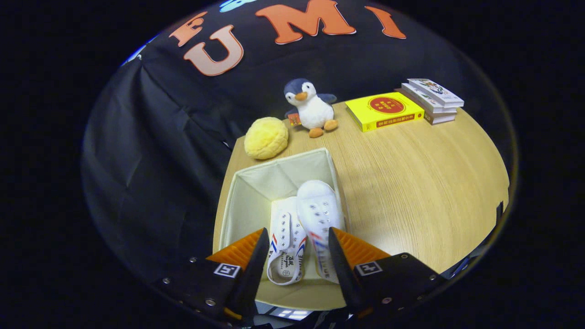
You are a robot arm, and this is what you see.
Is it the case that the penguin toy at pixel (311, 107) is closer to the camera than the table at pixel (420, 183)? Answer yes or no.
no

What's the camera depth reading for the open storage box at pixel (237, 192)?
about 27.8 centimeters

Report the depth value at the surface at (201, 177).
about 83.2 centimeters

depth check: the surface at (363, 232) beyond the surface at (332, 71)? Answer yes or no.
no

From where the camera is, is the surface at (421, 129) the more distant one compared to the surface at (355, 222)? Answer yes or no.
yes

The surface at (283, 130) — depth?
about 47.3 centimeters

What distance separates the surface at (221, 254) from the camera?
about 8.5 centimeters

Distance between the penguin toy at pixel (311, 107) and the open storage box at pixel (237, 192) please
about 36.2 centimeters

